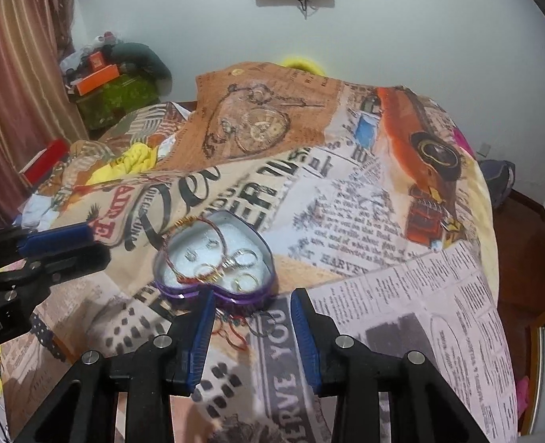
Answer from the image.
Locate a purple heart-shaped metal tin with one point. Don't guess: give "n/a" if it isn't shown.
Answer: (214,269)
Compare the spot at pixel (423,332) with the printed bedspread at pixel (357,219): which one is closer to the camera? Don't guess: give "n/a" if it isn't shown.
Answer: the spot at pixel (423,332)
